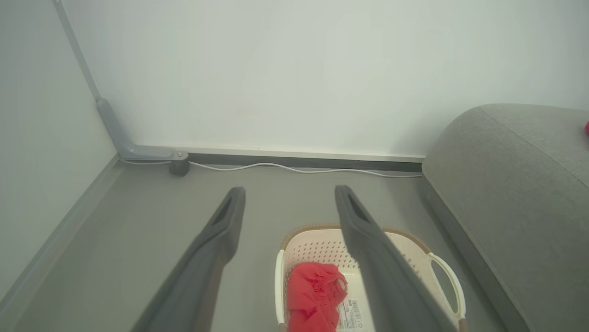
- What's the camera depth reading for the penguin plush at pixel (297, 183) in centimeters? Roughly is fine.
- I'd need a view that shows the penguin plush, and this one doesn't.
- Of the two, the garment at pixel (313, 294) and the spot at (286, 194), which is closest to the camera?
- the garment at pixel (313, 294)
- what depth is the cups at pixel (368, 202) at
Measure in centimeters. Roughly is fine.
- I can't find the cups in this picture.
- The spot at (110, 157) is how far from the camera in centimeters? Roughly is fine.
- Around 66 centimetres.
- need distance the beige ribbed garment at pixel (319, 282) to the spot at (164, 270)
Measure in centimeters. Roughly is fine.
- I don't see any beige ribbed garment in this image.
